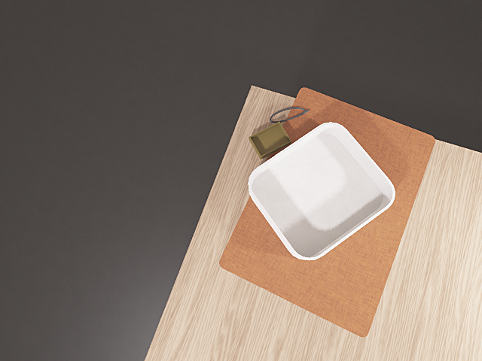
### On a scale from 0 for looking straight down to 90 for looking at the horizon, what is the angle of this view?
14°

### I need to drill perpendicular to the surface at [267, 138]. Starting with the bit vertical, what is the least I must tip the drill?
0°

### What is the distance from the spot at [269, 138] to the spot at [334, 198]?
0.229 m

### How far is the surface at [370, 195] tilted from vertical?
90°

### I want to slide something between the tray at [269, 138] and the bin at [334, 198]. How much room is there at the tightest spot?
0.016 m

